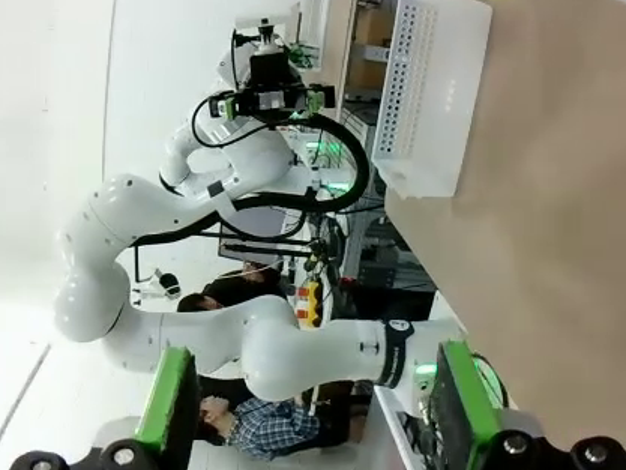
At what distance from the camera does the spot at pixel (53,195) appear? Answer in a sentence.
The scene depth at the spot at pixel (53,195) is 4.15 m.
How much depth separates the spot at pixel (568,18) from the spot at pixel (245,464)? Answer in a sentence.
How much farther the spot at pixel (245,464) is than the spot at pixel (568,18) from the camera: 2.19 m.
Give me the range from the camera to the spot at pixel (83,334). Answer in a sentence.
The depth of the spot at pixel (83,334) is 0.80 m.
